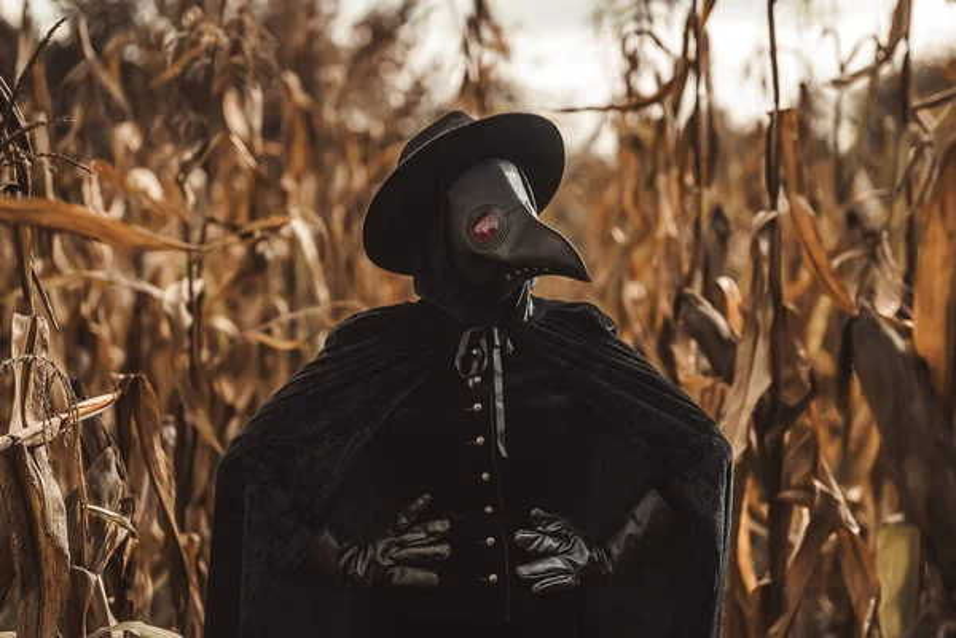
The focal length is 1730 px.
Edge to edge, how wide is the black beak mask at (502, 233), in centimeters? 17.1 cm
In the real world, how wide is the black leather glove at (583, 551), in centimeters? 11.3 cm
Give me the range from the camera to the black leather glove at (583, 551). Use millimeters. 2854 mm
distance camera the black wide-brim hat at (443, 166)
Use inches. 116.1 in
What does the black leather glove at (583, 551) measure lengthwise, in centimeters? 26.9 cm
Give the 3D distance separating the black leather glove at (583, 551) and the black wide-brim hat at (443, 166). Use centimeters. 68.9 cm
